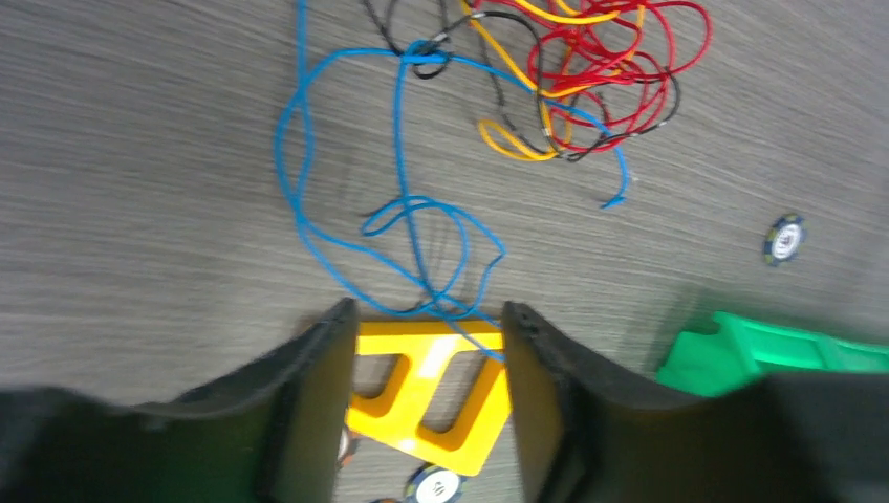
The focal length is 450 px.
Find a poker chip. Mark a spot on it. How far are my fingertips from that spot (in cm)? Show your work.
Where the fingertips would meet: pixel (434, 308), depth ≈ 14.9 cm
Poker chip: pixel (785, 238), depth ≈ 32.7 cm
Forward = object depth - fingertip depth = 32.7 - 14.9 = 17.8 cm
Right of the fingertips ≈ 25.2 cm
Down from the fingertips ≈ -2.9 cm
Straight-line distance = √(forward² + right² + down²) = √(17.8² + 25.2² + (-2.9)²) = 31.0 cm
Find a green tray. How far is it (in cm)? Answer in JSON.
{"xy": [714, 362], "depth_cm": 28.3}
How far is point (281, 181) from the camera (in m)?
0.187
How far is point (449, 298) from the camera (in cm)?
23.5
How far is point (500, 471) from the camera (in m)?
0.295
